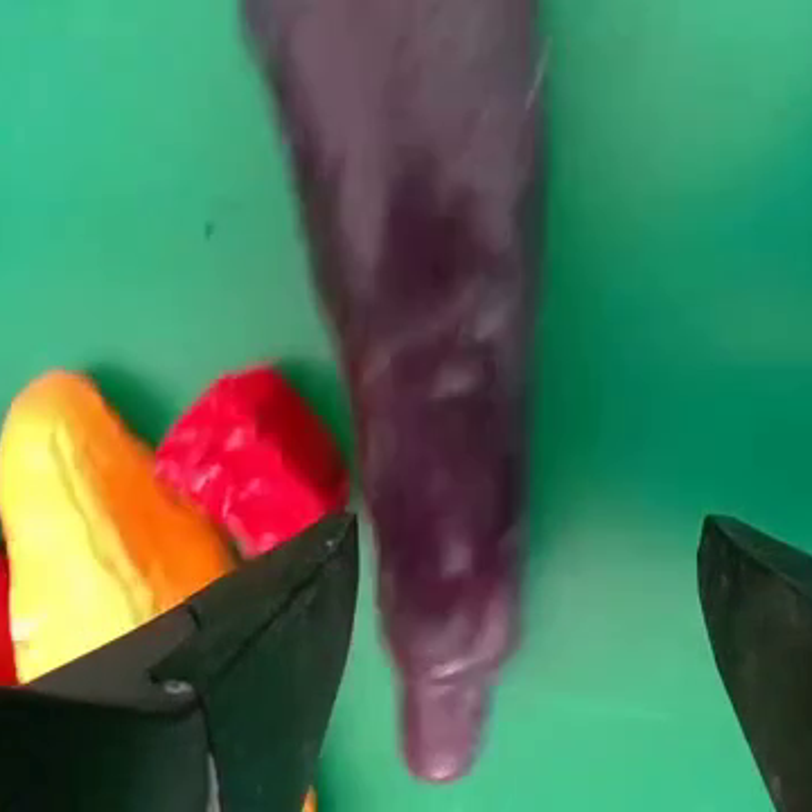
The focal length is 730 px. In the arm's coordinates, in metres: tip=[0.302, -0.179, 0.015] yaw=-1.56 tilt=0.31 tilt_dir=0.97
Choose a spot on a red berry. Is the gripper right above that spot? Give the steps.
Red berry: pixel (258, 452)
Spot straight below the gripper: (561, 490)
Error right in the picture: about -0.048 m
Error up in the picture: about 0.011 m
Picture right, in the arm's axes = (cos(yaw), sin(yaw)) = (cos(-1.56), sin(-1.56)) = (0.011, -1.000)
Picture up, in the arm's axes = (-sin(yaw), cos(yaw)) = (1.000, 0.011)
Move = error right * picture right + error up * picture up = -0.048 * (0.011, -1.000) + 0.011 * (1.000, 0.011) = (0.010, 0.048) m
New position = tip + move = (0.302, -0.179) + (0.010, 0.048) = (0.312, -0.131) m
Distance to move = sqrt(0.010^2 + 0.048^2) = 0.049 m
Lined up (within 0.02 m)? 0.049 >= 0.02, so no
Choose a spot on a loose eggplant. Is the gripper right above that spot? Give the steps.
Loose eggplant: pixel (416, 386)
Spot straight below the gripper: (561, 490)
Error right in the picture: about -0.017 m
Error up in the picture: about 0.024 m
Picture right, in the arm's axes = (cos(yaw), sin(yaw)) = (cos(-1.56), sin(-1.56)) = (0.011, -1.000)
Picture up, in the arm's axes = (-sin(yaw), cos(yaw)) = (1.000, 0.011)
Move = error right * picture right + error up * picture up = -0.017 * (0.011, -1.000) + 0.024 * (1.000, 0.011) = (0.024, 0.017) m
New position = tip + move = (0.302, -0.179) + (0.024, 0.017) = (0.326, -0.162) m
Distance to move = sqrt(0.024^2 + 0.017^2) = 0.029 m
Lined up (within 0.02 m)? 0.029 >= 0.02, so no
